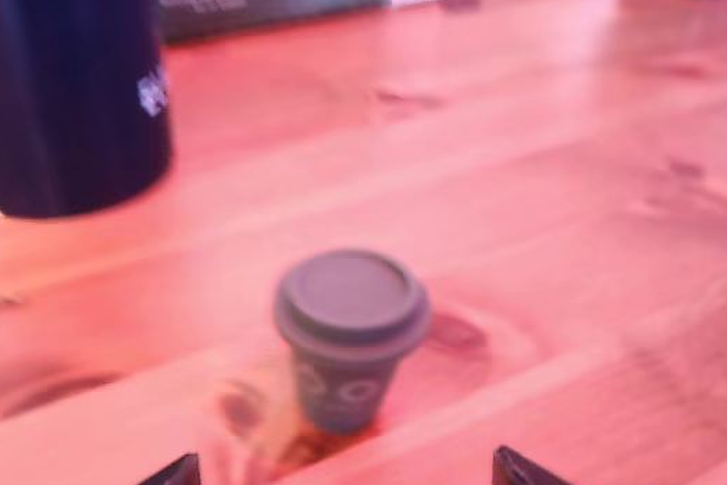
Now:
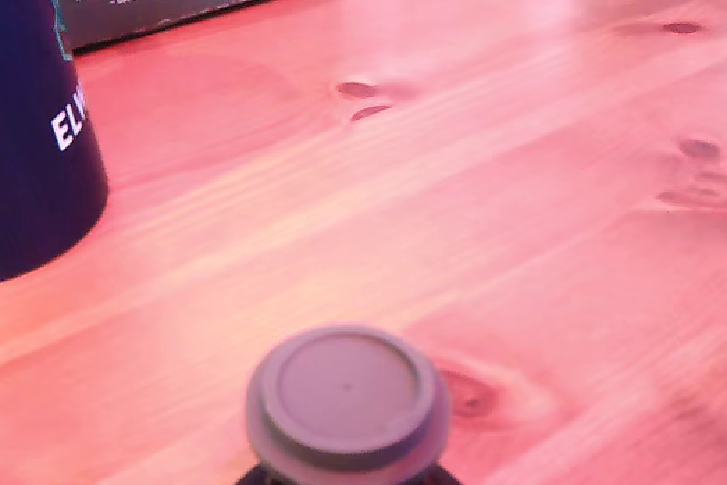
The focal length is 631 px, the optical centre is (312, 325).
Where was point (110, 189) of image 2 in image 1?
[177, 154]
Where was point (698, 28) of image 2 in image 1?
[700, 74]
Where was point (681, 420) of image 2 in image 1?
[641, 368]
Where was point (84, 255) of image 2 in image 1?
[151, 203]
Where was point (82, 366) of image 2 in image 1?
[146, 284]
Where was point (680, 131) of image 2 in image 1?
[671, 153]
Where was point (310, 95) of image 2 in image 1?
[351, 98]
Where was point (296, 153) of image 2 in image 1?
[335, 142]
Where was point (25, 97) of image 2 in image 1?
[124, 64]
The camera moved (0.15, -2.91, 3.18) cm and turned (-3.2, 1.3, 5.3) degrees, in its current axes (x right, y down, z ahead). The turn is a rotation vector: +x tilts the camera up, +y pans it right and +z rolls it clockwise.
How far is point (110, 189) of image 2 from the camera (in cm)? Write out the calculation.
In image 1: (177, 154)
Lens distortion: small
With the camera's turn undone = (177, 154) rotated by (3.2, -1.3, -5.3) degrees = (142, 129)
Shift in y = 129 - 189 = -60 px
Pixels from centre = 129 - 325 = -196 px
Depth = (focal length · move down - pixels from centre · move ahead) / shift = (631 · (-2.91) - (-196) · 3.18) / (-60) = (-1836.21 - (-623.28)) / (-60) = -1212.93 / (-60) = 20.2 cm
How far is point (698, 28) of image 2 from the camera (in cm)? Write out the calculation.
In image 1: (700, 74)
Lens distortion: small
With the camera's turn undone = (700, 74) rotated by (3.2, -1.3, -5.3) degrees = (664, 1)
Shift in x = 664 - 698 = -34 px
Pixels from centre = 664 - 312 = 352 px
Depth = (focal length · move right - pixels from centre · move ahead) / shift = (631 · 0.15 - 352 · 3.18) / (-34) = (94.65 - 1119.36) / (-34) = -1024.71 / (-34) = 30.1 cm
